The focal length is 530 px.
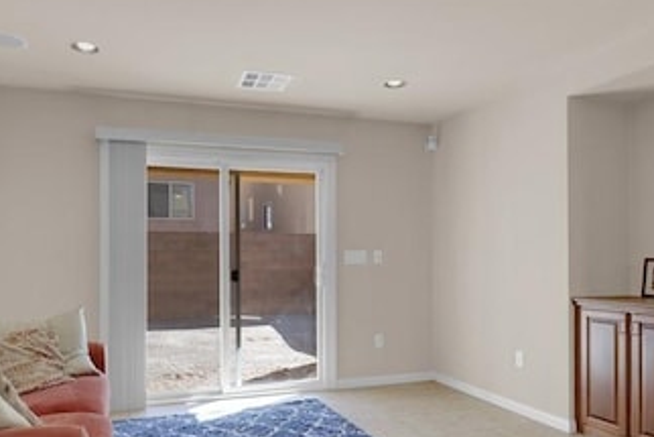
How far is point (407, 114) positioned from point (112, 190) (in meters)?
2.57

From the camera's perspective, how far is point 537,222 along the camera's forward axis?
3.86 metres

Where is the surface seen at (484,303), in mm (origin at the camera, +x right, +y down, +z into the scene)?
(1288, 721, 4366)

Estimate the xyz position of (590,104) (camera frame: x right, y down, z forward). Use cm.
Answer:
(177, -75, 372)

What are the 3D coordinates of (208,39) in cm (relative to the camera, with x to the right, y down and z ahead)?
(-69, -101, 310)

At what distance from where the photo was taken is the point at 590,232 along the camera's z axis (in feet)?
12.0

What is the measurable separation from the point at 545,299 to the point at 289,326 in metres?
2.14

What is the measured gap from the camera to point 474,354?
444 cm

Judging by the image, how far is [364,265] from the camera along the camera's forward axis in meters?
4.81

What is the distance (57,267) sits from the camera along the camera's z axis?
387 cm

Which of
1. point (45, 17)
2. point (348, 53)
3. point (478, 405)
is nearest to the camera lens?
point (45, 17)

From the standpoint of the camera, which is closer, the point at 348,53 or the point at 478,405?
the point at 348,53

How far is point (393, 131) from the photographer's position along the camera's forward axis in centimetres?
499

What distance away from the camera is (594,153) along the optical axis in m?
3.71

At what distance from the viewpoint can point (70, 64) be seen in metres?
3.44

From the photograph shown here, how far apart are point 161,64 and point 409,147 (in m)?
2.44

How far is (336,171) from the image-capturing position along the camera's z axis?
474 centimetres

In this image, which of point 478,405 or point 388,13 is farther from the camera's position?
point 478,405

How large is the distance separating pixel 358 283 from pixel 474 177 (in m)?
1.35

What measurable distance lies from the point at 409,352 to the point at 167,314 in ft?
7.35

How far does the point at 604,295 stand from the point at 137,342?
3.40m

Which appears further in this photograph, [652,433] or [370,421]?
[370,421]

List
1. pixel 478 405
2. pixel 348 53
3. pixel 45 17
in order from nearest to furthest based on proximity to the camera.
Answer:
pixel 45 17 < pixel 348 53 < pixel 478 405
